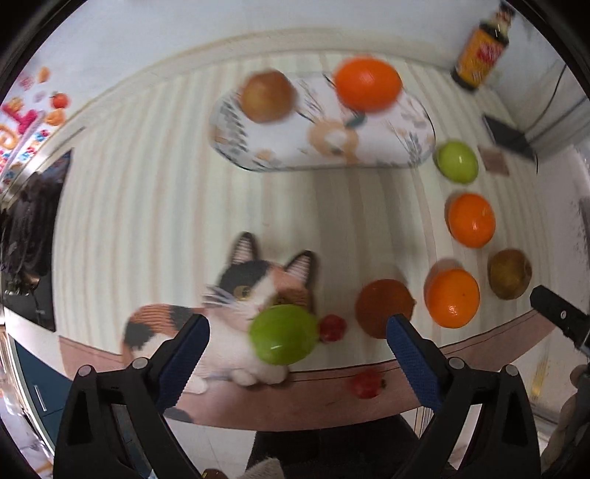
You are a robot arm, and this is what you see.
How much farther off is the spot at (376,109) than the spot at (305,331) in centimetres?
4.2 cm

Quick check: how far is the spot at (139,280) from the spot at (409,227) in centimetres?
32.9 cm

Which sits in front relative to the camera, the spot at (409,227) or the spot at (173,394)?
The spot at (173,394)

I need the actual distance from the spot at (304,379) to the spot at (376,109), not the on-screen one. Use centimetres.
31.5 cm

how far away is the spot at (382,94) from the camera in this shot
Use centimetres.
19.5 cm

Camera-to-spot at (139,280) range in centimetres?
23.1 cm

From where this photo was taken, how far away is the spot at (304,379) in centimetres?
21.0 cm

